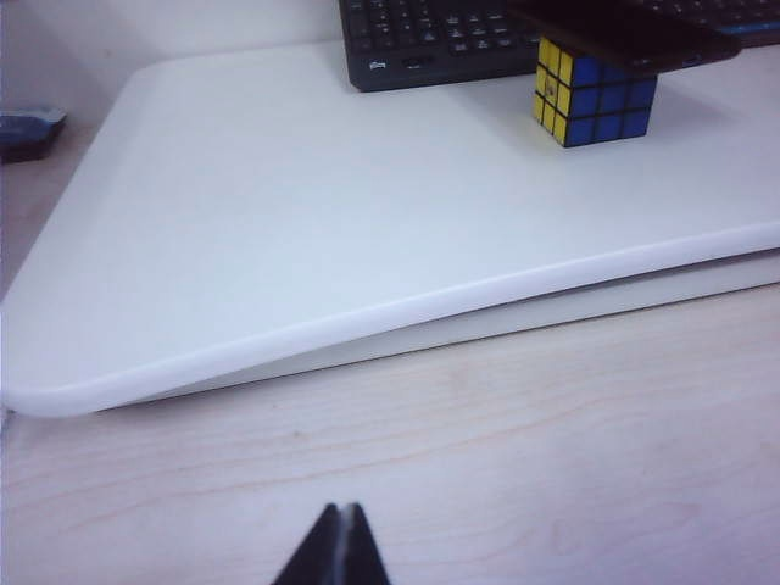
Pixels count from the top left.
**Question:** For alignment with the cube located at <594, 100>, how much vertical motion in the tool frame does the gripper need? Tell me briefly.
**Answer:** You need 19 millimeters up.

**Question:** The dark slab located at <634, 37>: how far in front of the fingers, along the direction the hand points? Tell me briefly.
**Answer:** Roughly 263 millimeters.

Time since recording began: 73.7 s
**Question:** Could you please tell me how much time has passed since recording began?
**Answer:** 73.7 seconds

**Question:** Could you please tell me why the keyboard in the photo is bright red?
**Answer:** The keyboard is actually black, not bright red.

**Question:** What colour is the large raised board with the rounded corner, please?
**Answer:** It is white.

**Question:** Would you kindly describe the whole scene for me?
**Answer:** A large board with rounded corners rests on a pale, wood-grained surface. On it are a keyboard and a puzzle cube, with a flat, dark object above the cube. A dark, pointed gripper tip shows at the bottom edge of the photo.

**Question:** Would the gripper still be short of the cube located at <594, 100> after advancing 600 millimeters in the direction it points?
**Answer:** no

